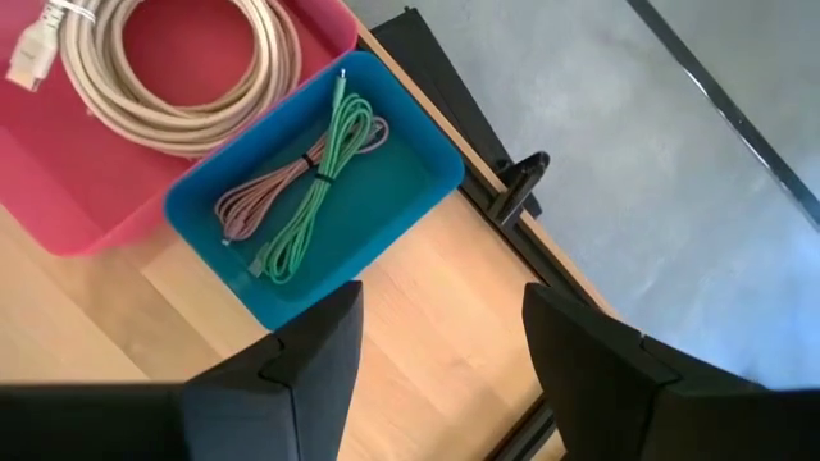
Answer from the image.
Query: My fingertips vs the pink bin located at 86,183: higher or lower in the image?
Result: In the image, the fingertips appear lower than the pink bin located at 86,183.
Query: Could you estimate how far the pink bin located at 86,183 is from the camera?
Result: It's roughly 12.6in from the lens.
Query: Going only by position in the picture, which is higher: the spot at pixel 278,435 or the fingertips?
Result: The fingertips are higher in the picture.
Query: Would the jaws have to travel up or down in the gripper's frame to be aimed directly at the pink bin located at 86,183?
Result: In the end effector's frame, pointing straight at the pink bin located at 86,183 requires the gripper to move down.
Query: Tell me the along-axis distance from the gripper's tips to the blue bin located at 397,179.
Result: 10.3in from the fingertips.
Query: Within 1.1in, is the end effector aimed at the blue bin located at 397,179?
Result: no
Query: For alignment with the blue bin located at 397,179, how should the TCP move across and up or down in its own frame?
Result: The gripper should go 0.8in to the left and 1.3in down.
